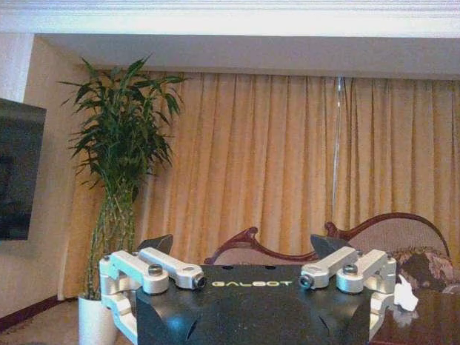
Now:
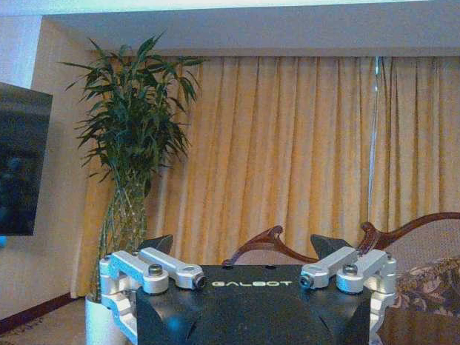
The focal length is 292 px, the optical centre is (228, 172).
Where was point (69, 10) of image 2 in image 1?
[61, 30]
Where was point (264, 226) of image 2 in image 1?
[241, 227]
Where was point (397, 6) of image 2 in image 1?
[351, 40]
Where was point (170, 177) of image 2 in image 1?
[154, 184]
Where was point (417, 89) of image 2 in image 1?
[373, 106]
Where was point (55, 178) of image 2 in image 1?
[45, 185]
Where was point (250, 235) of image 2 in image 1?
[228, 235]
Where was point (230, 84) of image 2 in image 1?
[209, 98]
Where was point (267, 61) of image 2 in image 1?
[243, 78]
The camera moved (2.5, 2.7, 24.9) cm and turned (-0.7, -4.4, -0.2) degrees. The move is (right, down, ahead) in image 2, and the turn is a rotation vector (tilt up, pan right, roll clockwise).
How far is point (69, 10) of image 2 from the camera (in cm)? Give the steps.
Match in image 1: (61, 30)
Lens distortion: small
Without the rotation = (61, 30) rotated by (0.7, 4.4, 0.2) degrees = (89, 31)
Shift in y = 31 - 10 = 21 px
Pixels from centre = 31 - 172 = -141 px
Depth = (focal length · move down - pixels from centre · move ahead) / shift = (292 · 2.7 - (-141) · 24.9) / 21 = (788.4 - (-3510.9)) / 21 = 4299.3 / 21 = 204.7 cm
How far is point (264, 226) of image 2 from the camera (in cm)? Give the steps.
Match in image 1: (241, 227)
Lens distortion: small
Without the rotation = (241, 227) rotated by (0.7, 4.4, 0.2) degrees = (263, 224)
Shift in y = 224 - 226 = -2 px, too small to triangulate
Depth ≈ 241.5 cm
